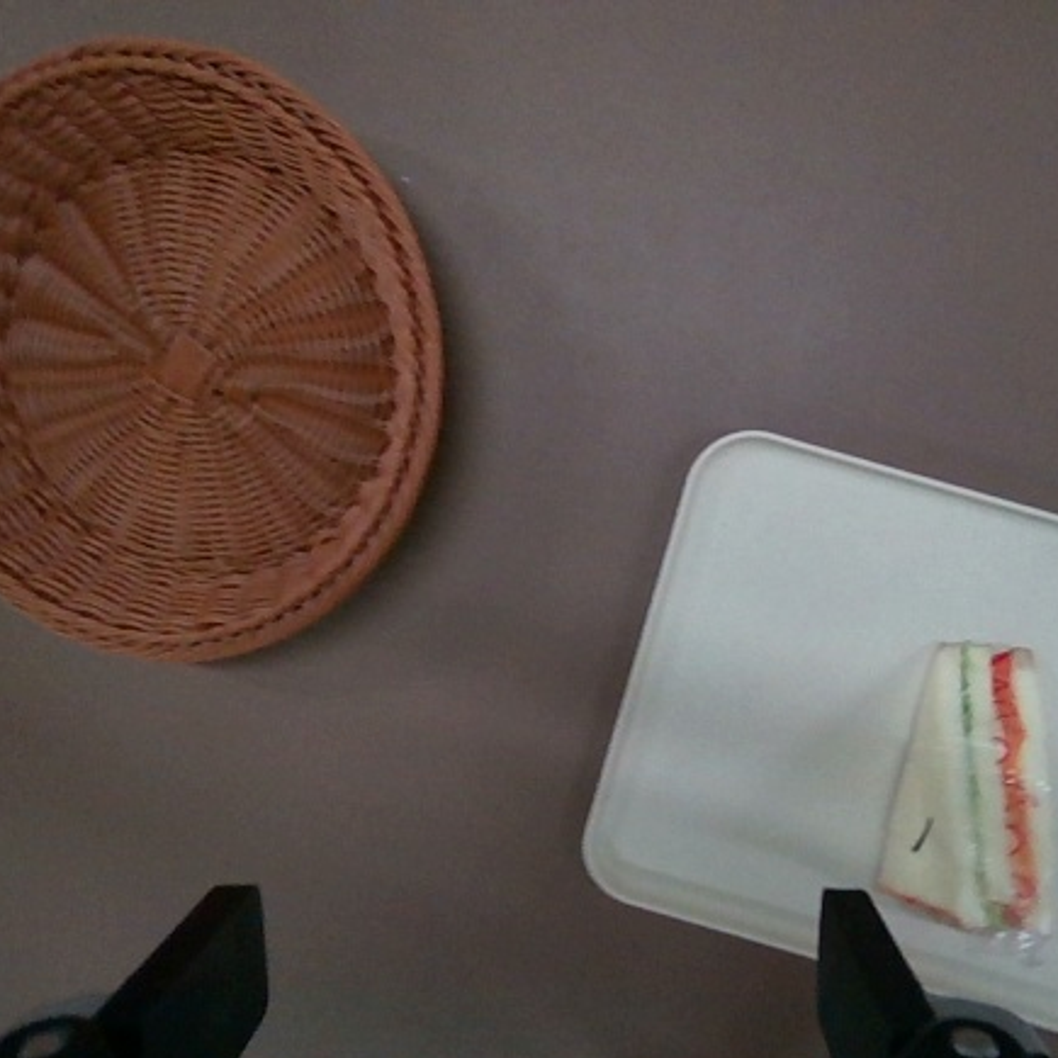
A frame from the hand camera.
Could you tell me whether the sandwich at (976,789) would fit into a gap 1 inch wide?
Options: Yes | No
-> No
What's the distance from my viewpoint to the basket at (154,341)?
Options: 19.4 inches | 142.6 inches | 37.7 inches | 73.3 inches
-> 19.4 inches
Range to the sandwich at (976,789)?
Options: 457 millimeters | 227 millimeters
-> 457 millimeters
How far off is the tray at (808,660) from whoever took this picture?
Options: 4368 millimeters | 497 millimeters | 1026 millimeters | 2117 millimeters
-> 497 millimeters
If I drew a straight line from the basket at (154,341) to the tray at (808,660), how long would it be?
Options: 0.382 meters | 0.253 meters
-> 0.382 meters
